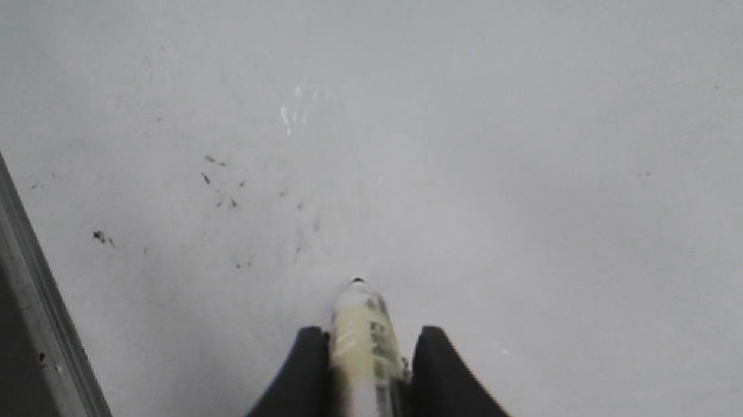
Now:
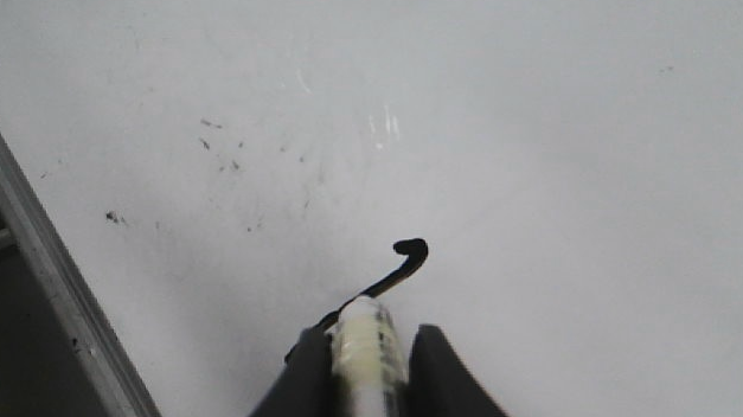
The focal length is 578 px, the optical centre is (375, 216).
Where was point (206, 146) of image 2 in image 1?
[207, 181]
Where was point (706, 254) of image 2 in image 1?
[662, 342]
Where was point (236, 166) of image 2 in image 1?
[234, 204]
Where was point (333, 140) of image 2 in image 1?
[332, 192]
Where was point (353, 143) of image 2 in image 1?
[351, 198]
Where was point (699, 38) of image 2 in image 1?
[671, 151]
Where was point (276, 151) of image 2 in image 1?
[275, 195]
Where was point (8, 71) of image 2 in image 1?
[13, 80]
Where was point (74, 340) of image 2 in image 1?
[41, 355]
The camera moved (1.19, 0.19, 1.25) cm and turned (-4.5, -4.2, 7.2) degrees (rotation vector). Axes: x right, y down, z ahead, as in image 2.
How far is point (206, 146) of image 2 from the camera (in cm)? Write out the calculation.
Same point in image 1: (207, 181)
Lens distortion: small
Without the rotation = (207, 181) rotated by (4.5, 4.2, -7.2) degrees = (245, 155)
Disparity in x = 245 − 206 = 39 px
Pixels from centre = 245 − 375 = -130 px
Depth = (focal length × move right − pixels from centre × move ahead) ÷ disparity = (578 × 1.19 − (-130) × 1.25) ÷ 39 = (687.82 − (-162.5)) ÷ 39 = 850.32 ÷ 39 = 21.8 cm
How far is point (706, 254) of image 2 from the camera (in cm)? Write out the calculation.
Same point in image 1: (662, 342)
Lens distortion: small
Without the rotation = (662, 342) rotated by (4.5, 4.2, -7.2) degrees = (724, 259)
Disparity in x = 724 − 706 = 18 px
Pixels from centre = 724 − 375 = 349 px
Depth = (focal length × move right − pixels from centre × move ahead) ÷ disparity = (578 × 1.19 − 349 × 1.25) ÷ 18 = (687.82 − 436.25) ÷ 18 = 251.57 ÷ 18 = 14.0 cm
